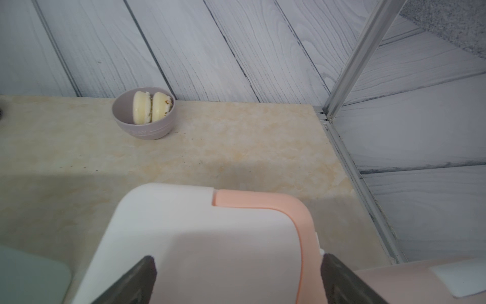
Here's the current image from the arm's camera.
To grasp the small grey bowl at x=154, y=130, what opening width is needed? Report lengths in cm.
11.3
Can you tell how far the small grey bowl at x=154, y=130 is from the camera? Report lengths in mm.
317
